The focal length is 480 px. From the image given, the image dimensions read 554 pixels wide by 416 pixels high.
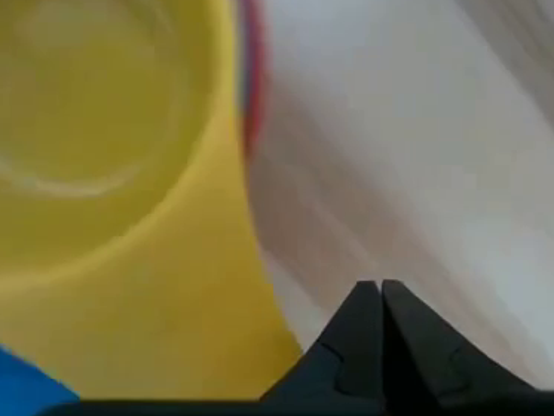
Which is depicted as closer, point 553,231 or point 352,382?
point 352,382

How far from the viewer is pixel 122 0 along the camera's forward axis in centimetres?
12.5

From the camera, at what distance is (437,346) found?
70 millimetres

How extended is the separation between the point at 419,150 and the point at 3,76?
0.112m

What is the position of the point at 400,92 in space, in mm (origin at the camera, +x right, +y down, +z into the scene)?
(36, -34, 137)

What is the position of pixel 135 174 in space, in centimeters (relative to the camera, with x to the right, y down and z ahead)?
(-3.6, -0.9, 12.9)

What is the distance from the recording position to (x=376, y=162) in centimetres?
13.9

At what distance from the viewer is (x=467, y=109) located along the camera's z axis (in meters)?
0.138

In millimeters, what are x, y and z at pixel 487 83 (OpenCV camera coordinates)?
(63, -37, 138)

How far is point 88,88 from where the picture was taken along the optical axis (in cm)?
12.7

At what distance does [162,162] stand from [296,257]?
1.82 inches

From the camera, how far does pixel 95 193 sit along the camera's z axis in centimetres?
12.9

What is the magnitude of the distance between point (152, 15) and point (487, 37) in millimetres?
94

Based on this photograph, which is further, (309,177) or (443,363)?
(309,177)

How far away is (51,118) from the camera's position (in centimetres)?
12.7

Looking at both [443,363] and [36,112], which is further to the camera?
[36,112]

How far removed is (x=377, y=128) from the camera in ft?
0.453

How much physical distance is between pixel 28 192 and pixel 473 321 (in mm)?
134

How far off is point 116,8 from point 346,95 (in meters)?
0.064

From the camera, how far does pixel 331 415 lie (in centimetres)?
3.2

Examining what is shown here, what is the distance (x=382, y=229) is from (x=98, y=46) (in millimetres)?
91
